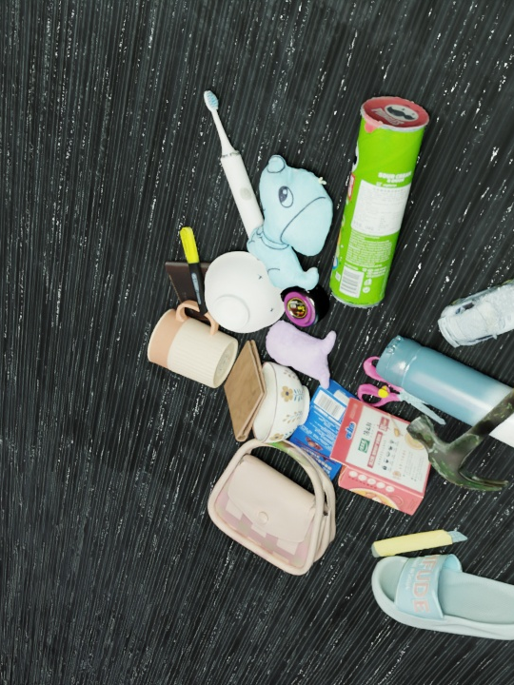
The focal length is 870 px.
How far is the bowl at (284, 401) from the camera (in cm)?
122.6
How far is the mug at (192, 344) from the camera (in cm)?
125.6
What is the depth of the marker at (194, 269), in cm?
120.7
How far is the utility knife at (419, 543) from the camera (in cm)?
127.2
